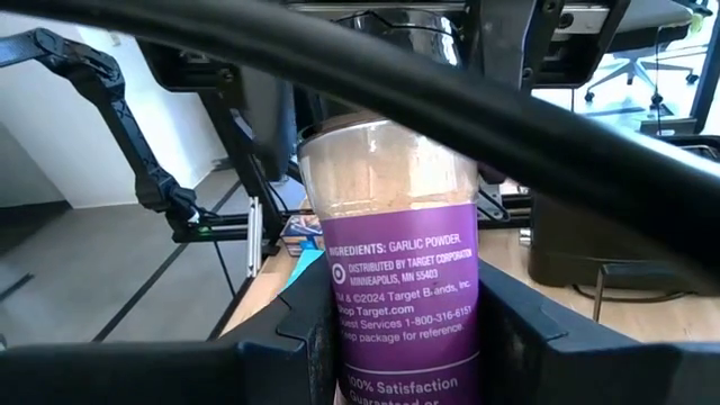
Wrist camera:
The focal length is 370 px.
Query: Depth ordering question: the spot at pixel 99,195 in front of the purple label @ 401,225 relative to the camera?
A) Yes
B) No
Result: B
